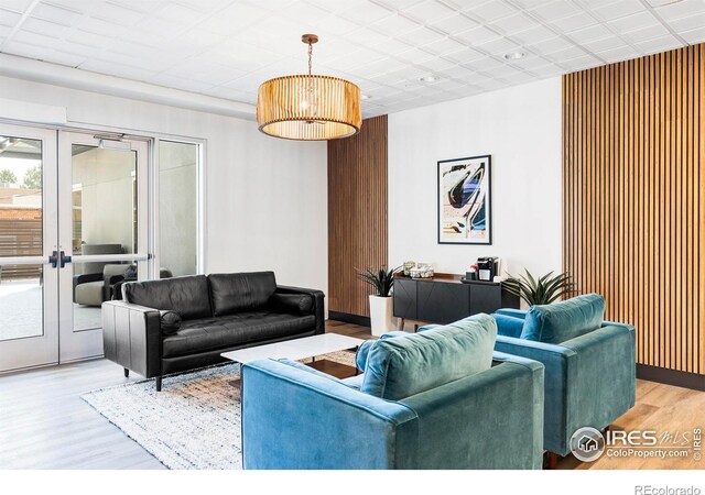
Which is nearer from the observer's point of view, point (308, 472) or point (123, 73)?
point (308, 472)

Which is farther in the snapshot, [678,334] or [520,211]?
[520,211]

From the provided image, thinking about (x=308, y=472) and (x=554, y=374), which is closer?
(x=308, y=472)

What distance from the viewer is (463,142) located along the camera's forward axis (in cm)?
551

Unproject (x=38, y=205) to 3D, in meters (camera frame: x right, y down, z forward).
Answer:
(-2.93, -0.40, 4.64)

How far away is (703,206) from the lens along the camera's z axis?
3900mm

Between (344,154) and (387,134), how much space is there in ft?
2.56

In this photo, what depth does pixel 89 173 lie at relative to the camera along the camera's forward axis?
499cm

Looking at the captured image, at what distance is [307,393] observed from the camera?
75.0 inches

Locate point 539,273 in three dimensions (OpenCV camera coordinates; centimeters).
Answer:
(184, 25, 490)

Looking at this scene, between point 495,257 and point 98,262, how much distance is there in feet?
13.2

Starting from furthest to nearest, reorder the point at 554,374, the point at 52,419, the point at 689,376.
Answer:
the point at 689,376 > the point at 52,419 > the point at 554,374

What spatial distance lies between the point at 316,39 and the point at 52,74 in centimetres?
243

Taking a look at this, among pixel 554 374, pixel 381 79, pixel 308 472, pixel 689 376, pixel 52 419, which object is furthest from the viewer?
pixel 381 79

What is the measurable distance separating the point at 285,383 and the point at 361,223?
4.71 meters

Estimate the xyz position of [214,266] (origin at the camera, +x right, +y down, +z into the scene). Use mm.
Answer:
(-1620, 226, 5840)

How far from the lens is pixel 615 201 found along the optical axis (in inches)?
173

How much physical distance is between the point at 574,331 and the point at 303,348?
1932mm

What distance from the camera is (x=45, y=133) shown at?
4.66 metres

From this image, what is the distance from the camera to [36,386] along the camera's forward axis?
13.2 feet

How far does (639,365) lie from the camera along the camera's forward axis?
4.29m

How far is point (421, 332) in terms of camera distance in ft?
7.00

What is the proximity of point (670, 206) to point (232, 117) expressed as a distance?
15.2ft
